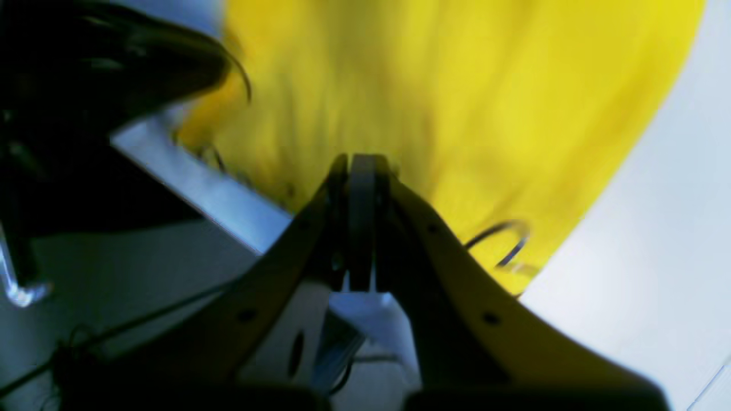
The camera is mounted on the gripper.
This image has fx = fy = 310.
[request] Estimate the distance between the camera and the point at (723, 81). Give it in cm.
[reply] 12.5 centimeters
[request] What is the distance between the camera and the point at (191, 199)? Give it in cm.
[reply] 22.9 centimeters
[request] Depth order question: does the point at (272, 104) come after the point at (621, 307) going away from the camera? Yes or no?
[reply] Yes
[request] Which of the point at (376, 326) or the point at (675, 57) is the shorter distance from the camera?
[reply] The point at (675, 57)
